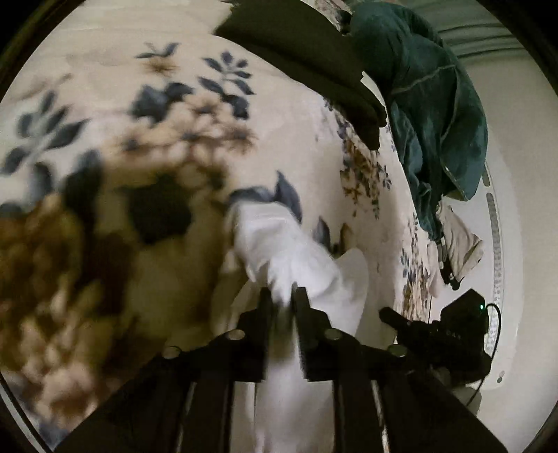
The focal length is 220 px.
Checking: how far is the white garment at column 286, row 244 from my camera right now? -> approx. 5.7 inches
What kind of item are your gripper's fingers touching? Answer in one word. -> Fabric
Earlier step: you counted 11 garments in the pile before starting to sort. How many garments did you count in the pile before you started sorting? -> I counted 11 garments before starting to sort.
Quick one: how much further out is the point at column 435, row 292 than the point at column 261, row 233? -> approx. 20.1 inches
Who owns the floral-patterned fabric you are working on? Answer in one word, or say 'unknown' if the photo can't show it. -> Unknown
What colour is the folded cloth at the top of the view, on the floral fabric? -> Black
